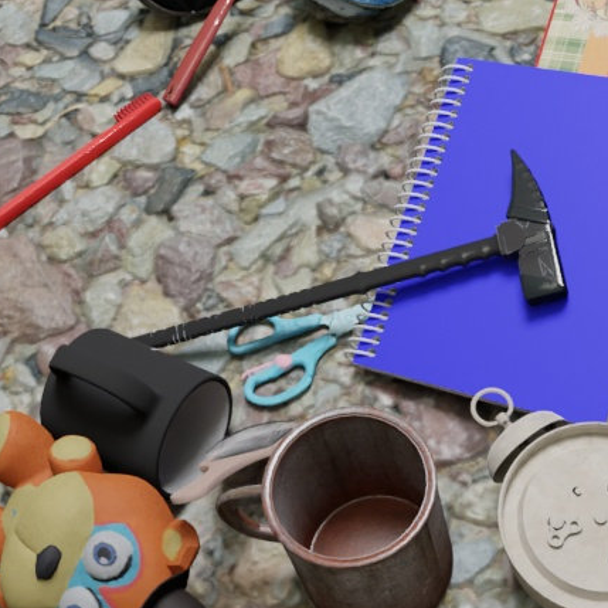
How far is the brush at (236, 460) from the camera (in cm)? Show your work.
Edges: (169, 500), (294, 422)
Real size across the line of sight ≈ 8.3 cm
Size in pixels = √((294 − 169)² + (500 − 422)²) = 147 px
Focal length ≈ 1300 px
Depth = focal length × real size ÷ size in pixels = 1300 × 8.3 ÷ 147 = 73.4 cm
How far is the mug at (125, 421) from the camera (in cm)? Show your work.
Edges: (51, 358), (226, 435)
Real size across the line of sight ≈ 11.2 cm
Size in pixels = √((226 − 51)² + (435 − 358)²) = 191 px
Depth = focal length × real size ÷ size in pixels = 1300 × 11.2 ÷ 191 = 76.2 cm
